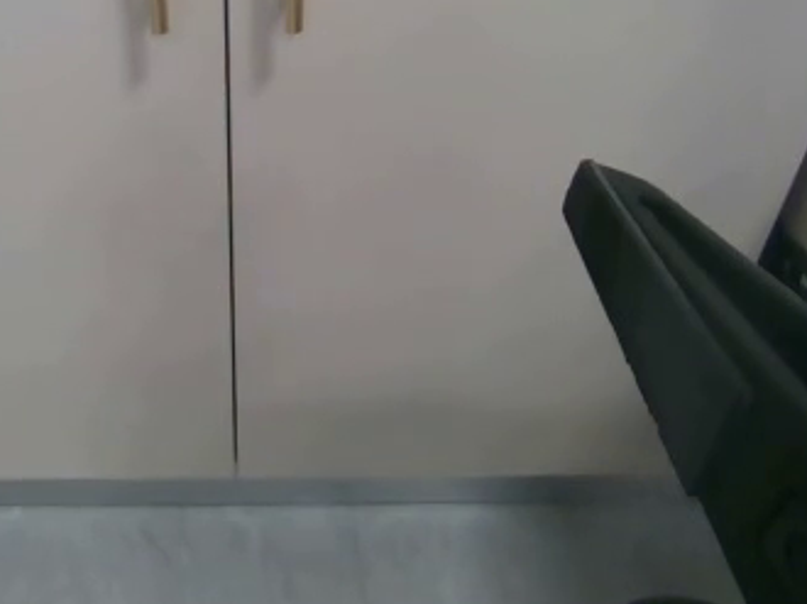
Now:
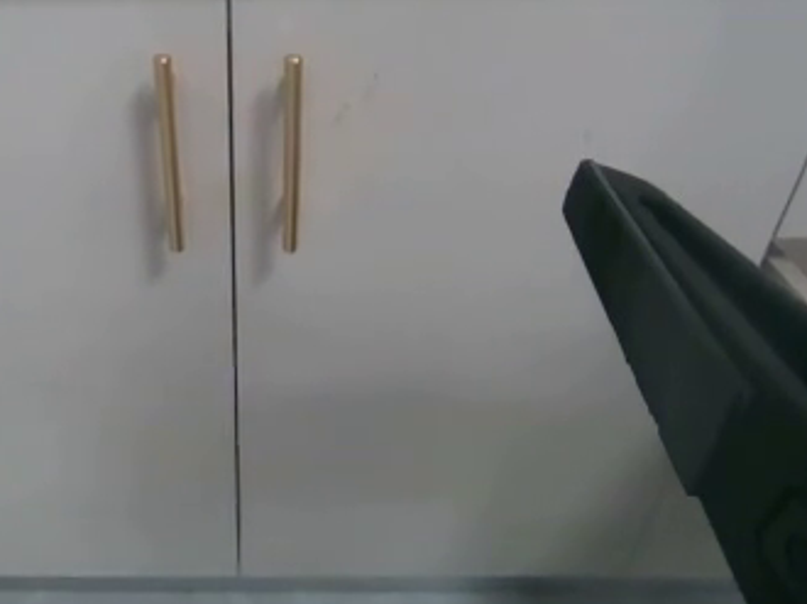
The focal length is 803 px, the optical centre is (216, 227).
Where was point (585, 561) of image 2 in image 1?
[621, 459]
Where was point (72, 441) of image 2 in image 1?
[45, 304]
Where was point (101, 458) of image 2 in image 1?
[78, 326]
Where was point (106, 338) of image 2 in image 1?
[81, 166]
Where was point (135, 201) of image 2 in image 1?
out of view
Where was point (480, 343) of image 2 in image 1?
[511, 172]
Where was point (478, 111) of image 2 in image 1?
out of view
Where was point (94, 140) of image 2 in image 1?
out of view
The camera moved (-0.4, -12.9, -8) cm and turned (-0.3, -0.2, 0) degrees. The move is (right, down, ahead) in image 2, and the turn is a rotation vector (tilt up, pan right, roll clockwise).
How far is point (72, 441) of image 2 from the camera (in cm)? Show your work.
Same point in image 1: (45, 304)
Lens distortion: small
Without the rotation = (45, 304) rotated by (0.3, 0.2, 0) degrees = (48, 300)
Shift in y = 300 − 441 = -141 px
Pixels from centre = 300 − 227 = 73 px
Depth = (focal length × move down − pixels from centre × move ahead) ÷ shift = (803 × (-12.9) − 73 × (-8)) ÷ (-141) = (-10358.7 − (-584)) ÷ (-141) = -9774.7 ÷ (-141) = 69.3 cm
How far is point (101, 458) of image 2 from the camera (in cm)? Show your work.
Same point in image 1: (78, 326)
Lens distortion: small
Without the rotation = (78, 326) rotated by (0.3, 0.2, 0) degrees = (81, 322)
Shift in y = 322 − 458 = -136 px
Pixels from centre = 322 − 227 = 95 px
Depth = (focal length × move down − pixels from centre × move ahead) ÷ shift = (803 × (-12.9) − 95 × (-8)) ÷ (-136) = (-10358.7 − (-760)) ÷ (-136) = -9598.7 ÷ (-136) = 70.6 cm
